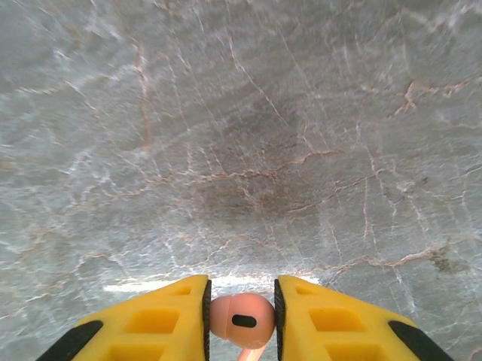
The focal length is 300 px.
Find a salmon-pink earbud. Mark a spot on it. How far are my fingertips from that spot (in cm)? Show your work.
Where the fingertips would meet: pixel (245, 288), depth ≈ 9.3 cm
Salmon-pink earbud: pixel (242, 319), depth ≈ 9.1 cm
Ahead = object depth - fingertip depth = 9.1 - 9.3 = -0.2 cm
Right of the fingertips ≈ -0.1 cm
Down from the fingertips ≈ 0.9 cm
Total distance = √(ahead² + right² + down²) = √((-0.2)² + (-0.1)² + 0.9²) = 0.9 cm
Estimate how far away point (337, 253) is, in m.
0.129
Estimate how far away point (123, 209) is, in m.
0.131
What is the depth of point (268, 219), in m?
0.128
